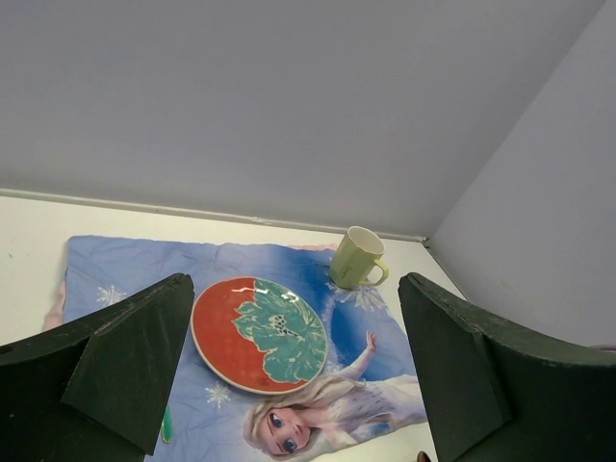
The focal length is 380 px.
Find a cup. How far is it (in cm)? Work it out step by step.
Location: (360, 250)
Opposite edges: (352, 227), (360, 284)
Apparent span = √((360 − 352)² + (284 − 227)²) = 58 px
Physical span ≈ 11.5 cm
Depth = focal length × physical span ÷ apparent span = 380 × 11.5 ÷ 58 = 75.3 cm
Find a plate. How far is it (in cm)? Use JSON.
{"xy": [260, 336], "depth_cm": 57.5}
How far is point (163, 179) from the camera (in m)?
0.714
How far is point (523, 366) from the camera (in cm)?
6.5
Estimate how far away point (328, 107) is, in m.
0.733
